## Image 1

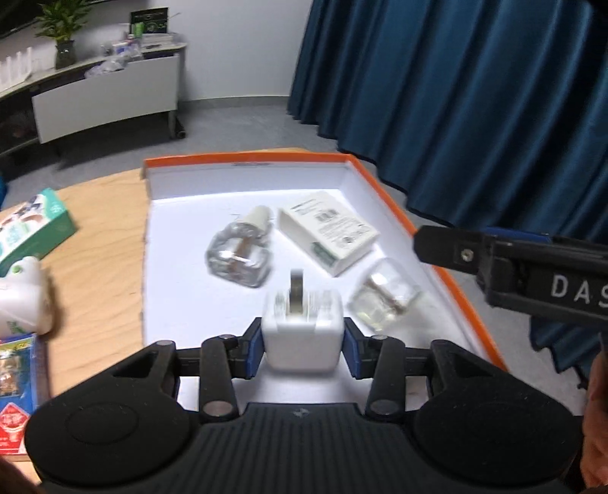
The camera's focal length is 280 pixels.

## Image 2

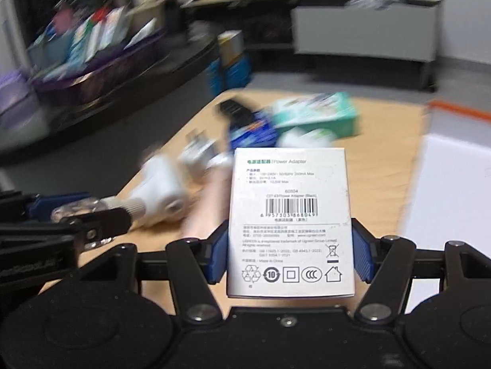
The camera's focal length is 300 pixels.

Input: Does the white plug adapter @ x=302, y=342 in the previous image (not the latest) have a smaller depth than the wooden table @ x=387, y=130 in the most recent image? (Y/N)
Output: Y
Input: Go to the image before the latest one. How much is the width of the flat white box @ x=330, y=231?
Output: about 3.1 in
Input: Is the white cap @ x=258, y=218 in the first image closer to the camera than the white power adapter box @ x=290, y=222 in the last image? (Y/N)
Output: N
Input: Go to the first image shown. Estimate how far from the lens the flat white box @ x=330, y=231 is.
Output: about 9.6 in
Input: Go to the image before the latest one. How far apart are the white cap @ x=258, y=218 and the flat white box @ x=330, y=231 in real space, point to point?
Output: about 2.5 in
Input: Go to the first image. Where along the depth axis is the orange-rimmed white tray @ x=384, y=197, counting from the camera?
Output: about 10.8 in
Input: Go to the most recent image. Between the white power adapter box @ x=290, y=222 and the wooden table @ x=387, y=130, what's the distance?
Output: about 11.8 in
